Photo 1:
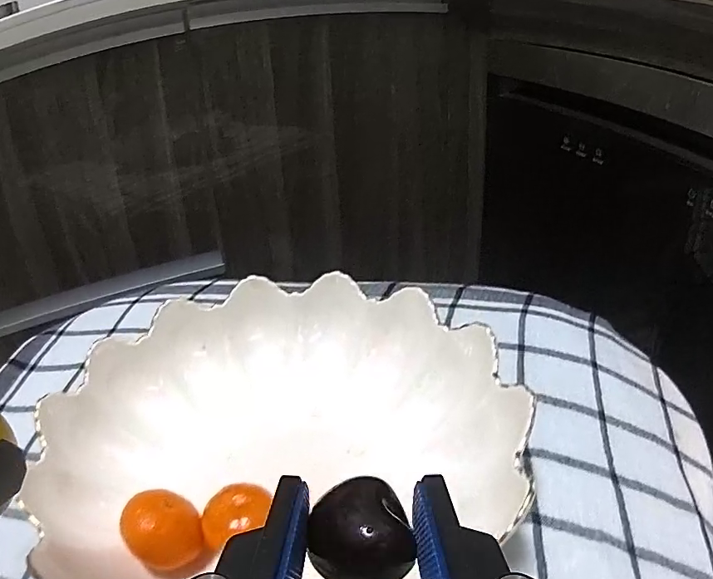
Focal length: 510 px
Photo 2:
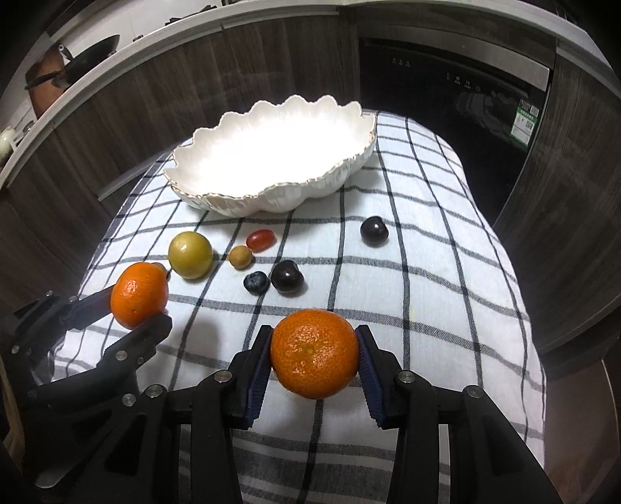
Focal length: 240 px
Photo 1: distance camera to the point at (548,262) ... 668 mm
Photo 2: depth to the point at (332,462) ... 124 mm
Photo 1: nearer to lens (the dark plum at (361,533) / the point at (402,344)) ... the dark plum at (361,533)
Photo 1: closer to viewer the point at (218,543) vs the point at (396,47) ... the point at (218,543)
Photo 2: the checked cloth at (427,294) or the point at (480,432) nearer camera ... the point at (480,432)
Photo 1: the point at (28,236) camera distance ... 588 mm
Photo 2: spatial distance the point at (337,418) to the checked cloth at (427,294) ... 124 mm
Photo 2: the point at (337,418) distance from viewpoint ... 144 mm
